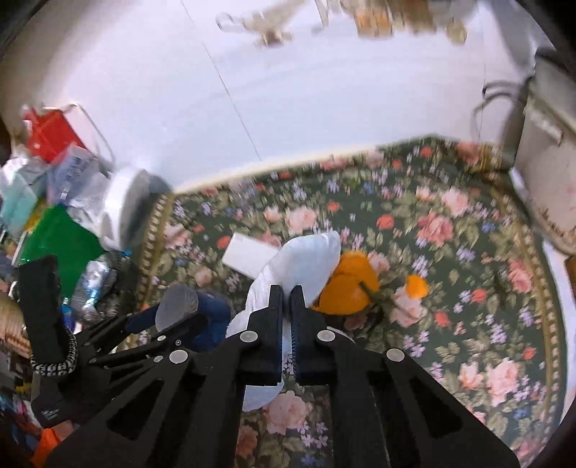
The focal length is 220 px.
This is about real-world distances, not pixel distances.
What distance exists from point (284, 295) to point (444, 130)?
0.383 m

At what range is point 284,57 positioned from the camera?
0.236m

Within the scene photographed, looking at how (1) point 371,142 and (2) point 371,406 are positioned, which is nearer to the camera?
(2) point 371,406

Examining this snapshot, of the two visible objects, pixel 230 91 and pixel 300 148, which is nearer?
pixel 230 91

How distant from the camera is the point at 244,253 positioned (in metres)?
0.319

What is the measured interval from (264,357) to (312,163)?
342 mm

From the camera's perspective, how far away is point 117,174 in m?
0.321

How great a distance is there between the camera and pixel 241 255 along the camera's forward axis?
1.049 ft

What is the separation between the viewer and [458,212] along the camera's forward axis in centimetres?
25.4

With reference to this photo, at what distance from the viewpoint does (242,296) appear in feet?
0.964

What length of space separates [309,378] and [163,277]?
15.02 inches

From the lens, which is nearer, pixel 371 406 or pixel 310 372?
pixel 371 406

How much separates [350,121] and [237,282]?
30.4cm

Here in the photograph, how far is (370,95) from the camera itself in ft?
0.862

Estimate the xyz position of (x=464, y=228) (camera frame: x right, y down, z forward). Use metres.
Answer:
(0.262, -0.013, 0.236)

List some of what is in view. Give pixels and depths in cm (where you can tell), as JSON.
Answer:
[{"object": "smaller scrap", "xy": [418, 286], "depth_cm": 22.2}, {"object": "crumpled white tissue", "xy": [306, 256]}]

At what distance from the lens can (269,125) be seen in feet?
1.091

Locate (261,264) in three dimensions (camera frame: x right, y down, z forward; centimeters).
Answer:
(-2.7, 3.7, 29.7)
